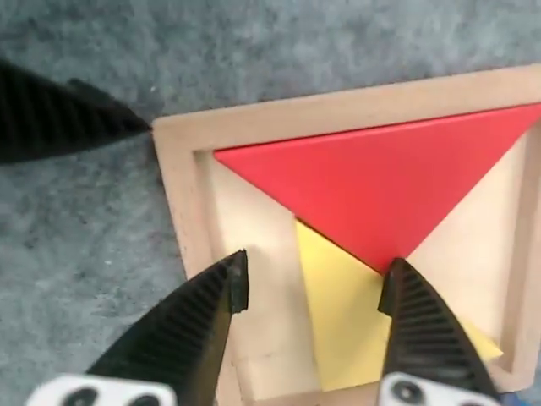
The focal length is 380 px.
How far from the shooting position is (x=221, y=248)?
12.4 centimetres

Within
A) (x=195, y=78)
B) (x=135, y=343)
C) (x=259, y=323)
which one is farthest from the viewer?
(x=259, y=323)

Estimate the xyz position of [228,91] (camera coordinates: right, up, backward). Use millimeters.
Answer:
(-11, 30, -109)

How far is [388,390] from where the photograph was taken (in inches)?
2.83

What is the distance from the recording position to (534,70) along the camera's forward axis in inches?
4.27

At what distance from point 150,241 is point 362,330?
8.0 cm

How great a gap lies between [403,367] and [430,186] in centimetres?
5.9

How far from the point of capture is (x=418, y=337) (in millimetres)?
87

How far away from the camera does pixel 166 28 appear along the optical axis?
102 millimetres

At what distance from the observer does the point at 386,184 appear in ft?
0.381

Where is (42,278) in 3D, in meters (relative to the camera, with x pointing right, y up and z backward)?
(-0.071, -0.026, -0.123)

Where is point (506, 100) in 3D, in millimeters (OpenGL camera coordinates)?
(69, 28, -110)

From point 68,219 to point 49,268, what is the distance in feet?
0.062

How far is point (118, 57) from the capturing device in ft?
0.337

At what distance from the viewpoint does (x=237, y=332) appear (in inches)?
5.41

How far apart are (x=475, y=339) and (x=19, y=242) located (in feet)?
0.525

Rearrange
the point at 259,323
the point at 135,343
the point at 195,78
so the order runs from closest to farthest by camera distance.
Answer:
the point at 135,343
the point at 195,78
the point at 259,323

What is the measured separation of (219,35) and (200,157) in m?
0.034

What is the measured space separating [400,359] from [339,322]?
0.180ft

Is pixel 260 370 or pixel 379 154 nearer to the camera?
pixel 379 154

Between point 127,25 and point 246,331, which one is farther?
point 246,331

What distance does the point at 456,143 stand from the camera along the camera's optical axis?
0.113 metres

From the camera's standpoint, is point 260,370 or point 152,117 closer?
point 152,117
